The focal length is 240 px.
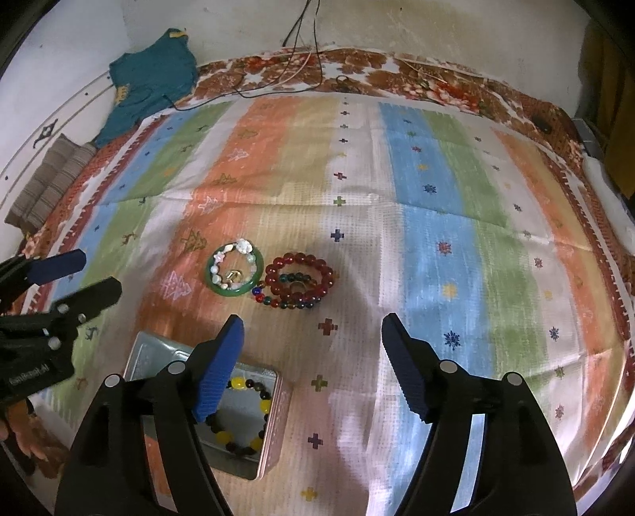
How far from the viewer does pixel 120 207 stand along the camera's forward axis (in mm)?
351

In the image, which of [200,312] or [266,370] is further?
[200,312]

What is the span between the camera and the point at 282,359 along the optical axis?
0.226 meters

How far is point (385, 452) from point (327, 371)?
9.9 cm

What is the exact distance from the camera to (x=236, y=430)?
0.595ft

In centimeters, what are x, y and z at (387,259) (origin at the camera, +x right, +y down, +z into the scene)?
(8.2, 0.0, 27.5)

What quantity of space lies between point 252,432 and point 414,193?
364 mm

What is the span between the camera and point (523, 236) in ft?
0.962

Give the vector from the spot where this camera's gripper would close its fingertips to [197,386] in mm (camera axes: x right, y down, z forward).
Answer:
(-41, 6, -62)

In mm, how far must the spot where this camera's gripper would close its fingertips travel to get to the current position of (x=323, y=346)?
109

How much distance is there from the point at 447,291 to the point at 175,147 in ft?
1.914

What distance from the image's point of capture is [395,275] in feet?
0.873

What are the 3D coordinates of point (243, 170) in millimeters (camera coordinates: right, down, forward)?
(-123, -148, 377)

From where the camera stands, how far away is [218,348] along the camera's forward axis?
8.7cm

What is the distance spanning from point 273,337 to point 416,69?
0.887 m

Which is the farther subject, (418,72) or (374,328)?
(418,72)

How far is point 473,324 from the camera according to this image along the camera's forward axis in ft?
0.762

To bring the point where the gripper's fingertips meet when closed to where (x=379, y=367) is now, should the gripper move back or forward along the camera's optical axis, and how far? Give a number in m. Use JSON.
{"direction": "forward", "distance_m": 0.080}

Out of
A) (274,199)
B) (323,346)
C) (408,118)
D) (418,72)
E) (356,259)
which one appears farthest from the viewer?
(418,72)

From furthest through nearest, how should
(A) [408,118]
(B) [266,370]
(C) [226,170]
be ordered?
(A) [408,118] → (C) [226,170] → (B) [266,370]

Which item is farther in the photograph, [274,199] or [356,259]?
[274,199]

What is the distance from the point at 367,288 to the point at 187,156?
1.391ft

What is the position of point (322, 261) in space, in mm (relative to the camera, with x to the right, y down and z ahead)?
(7, 2, 277)

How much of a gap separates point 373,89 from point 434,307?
0.626m

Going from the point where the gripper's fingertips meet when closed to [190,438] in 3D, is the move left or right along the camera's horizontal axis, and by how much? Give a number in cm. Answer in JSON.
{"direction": "left", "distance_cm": 3.5}

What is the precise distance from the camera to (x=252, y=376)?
0.687 feet

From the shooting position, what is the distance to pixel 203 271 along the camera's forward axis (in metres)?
0.280
